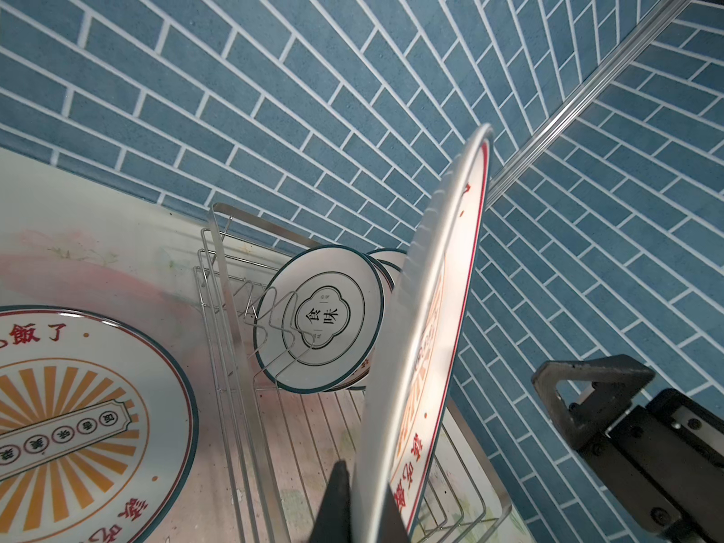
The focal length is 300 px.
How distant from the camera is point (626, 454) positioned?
6.56 inches

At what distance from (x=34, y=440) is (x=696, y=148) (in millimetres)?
979

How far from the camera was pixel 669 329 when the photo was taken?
0.545 m

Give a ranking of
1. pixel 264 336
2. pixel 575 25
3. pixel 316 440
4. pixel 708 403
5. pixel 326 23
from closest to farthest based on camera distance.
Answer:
pixel 316 440
pixel 264 336
pixel 326 23
pixel 708 403
pixel 575 25

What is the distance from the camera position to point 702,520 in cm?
13.9

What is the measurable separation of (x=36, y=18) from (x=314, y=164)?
0.349 meters

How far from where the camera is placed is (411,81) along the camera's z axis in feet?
1.785

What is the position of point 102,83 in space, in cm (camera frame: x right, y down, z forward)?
(-31.5, -21.3, 38.2)

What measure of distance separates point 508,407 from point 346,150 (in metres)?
0.620

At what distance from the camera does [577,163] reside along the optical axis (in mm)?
709

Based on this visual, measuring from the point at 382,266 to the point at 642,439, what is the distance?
27.4 centimetres

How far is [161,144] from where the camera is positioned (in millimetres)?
447

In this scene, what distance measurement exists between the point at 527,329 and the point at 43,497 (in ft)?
2.514

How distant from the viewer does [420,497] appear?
0.151 meters

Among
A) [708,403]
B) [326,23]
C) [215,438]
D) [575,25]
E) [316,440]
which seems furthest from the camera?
[575,25]

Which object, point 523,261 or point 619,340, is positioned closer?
point 619,340

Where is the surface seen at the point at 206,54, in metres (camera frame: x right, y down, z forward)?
(-0.200, -0.256, 0.407)

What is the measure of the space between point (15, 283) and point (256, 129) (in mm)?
341

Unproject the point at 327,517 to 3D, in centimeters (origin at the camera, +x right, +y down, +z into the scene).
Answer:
(-0.7, 4.9, 6.1)

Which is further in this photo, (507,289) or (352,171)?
(507,289)

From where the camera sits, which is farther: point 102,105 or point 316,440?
point 102,105

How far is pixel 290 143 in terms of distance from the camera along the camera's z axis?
52.5cm

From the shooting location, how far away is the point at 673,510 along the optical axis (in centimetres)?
14.1
